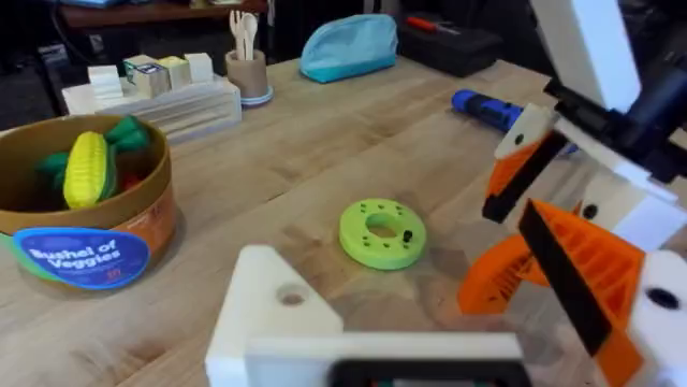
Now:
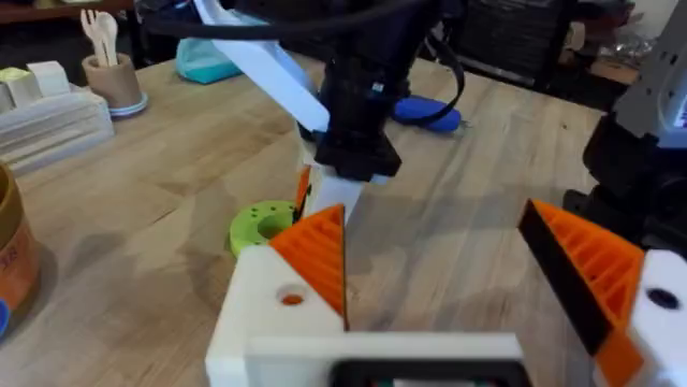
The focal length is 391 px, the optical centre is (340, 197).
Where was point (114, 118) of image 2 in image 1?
[243, 106]
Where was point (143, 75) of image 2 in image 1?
[271, 71]
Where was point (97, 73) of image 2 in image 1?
[235, 66]
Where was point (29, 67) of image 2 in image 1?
[186, 56]
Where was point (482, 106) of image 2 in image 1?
hidden
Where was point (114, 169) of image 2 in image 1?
[238, 150]
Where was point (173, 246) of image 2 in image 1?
[279, 225]
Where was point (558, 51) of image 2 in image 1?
out of view
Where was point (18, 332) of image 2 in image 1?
[153, 273]
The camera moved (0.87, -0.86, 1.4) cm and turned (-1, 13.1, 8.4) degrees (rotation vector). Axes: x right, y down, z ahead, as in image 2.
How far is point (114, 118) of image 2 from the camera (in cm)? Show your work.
In image 1: (243, 106)
Lens distortion: small
Without the rotation = (243, 106) rotated by (1, -13.1, -8.4) degrees = (126, 114)
Shift in x = 126 - 114 = 12 px
Pixels from centre = 126 - 340 = -214 px
Depth = (focal length × move right - pixels from centre × move ahead) / shift = (391 × 0.87 - (-214) × 1.4) / 12 = (340.17 - (-299.6)) / 12 = 639.77 / 12 = 53.3 cm
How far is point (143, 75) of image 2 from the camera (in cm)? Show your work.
In image 1: (271, 71)
Lens distortion: small
Without the rotation = (271, 71) rotated by (1, -13.1, -8.4) degrees = (152, 73)
Shift in x = 152 - 143 = 9 px, too small to triangulate
Depth by eye ≈ 65.8 cm
